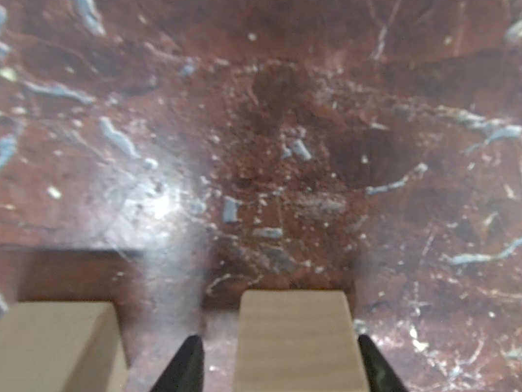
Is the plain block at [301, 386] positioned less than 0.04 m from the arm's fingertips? yes
